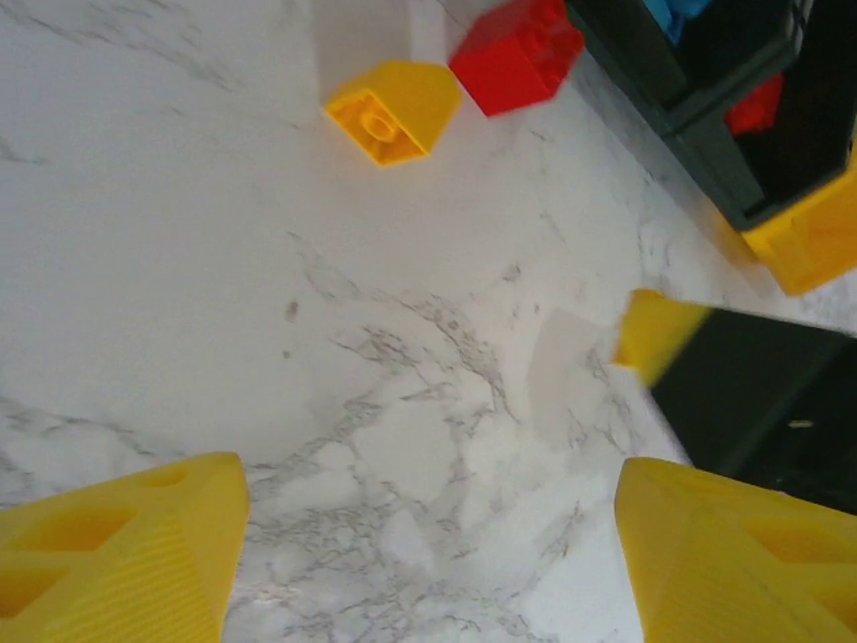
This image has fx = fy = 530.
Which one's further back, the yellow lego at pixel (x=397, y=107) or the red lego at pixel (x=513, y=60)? red lego
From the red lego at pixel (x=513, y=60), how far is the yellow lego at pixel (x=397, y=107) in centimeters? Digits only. 6.1
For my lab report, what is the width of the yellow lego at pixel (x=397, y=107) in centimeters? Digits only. 4.1
